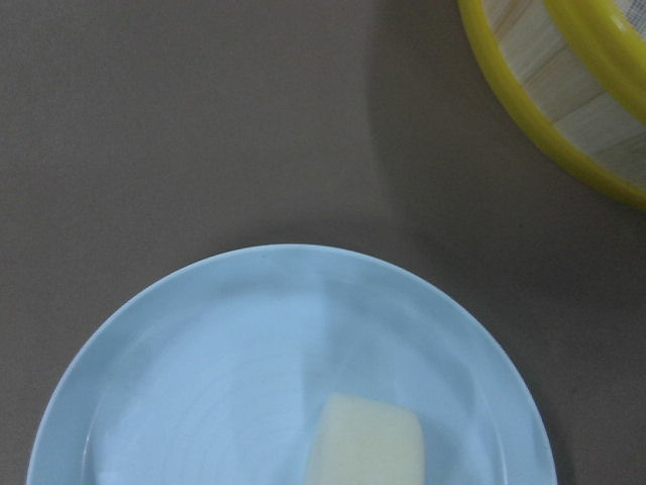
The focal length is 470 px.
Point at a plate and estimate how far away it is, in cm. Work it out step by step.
Position in the image: (201, 355)
Edge pixels: (70, 364), (512, 364)
Size in the image = 512 - 70 = 442 px
Actual size ≈ 15.7 cm
Depth = focal length · actual size / size in the image = 470 · 15.7 / 442 = 16.7 cm
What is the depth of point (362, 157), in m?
0.193
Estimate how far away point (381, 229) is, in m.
0.191
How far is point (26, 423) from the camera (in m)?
0.187
